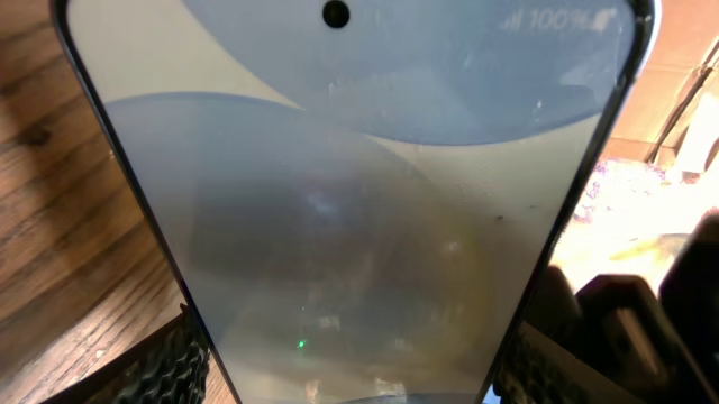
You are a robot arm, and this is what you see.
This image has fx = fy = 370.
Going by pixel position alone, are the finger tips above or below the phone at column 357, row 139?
Below
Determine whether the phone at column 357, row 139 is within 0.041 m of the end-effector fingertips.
No
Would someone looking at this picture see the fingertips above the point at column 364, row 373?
Yes
